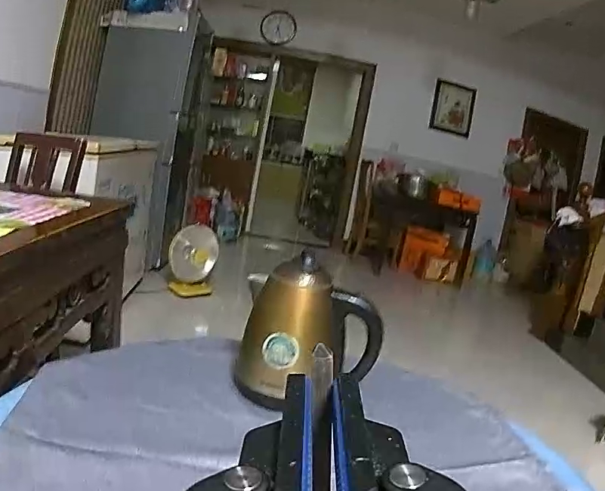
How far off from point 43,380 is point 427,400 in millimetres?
634

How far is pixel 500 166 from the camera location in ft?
15.63

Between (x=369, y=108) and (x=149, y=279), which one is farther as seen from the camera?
(x=369, y=108)

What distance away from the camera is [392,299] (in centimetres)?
342.2

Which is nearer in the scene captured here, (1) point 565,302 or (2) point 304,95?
(1) point 565,302

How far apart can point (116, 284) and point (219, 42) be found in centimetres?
402.9

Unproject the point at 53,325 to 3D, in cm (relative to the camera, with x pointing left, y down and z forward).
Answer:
(44.3, 13.6, 73.2)

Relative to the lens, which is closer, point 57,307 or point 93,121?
point 57,307

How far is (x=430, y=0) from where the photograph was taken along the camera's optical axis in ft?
12.96

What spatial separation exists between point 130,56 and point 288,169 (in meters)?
2.52

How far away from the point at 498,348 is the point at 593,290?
37.17 inches

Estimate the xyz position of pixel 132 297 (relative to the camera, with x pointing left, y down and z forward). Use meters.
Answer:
(0.974, 0.293, 2.527)

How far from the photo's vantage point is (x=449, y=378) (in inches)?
87.78

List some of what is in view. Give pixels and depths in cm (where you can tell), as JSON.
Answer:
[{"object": "grey cloth", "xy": [134, 415], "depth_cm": 57.2}, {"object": "thin flat metal utensil", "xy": [320, 475]}, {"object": "gold electric kettle", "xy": [296, 331], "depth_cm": 65.0}]

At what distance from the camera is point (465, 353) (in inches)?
101.08

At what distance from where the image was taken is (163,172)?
113.89 inches

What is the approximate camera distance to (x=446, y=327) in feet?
9.85

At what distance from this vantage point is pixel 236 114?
462.8 centimetres
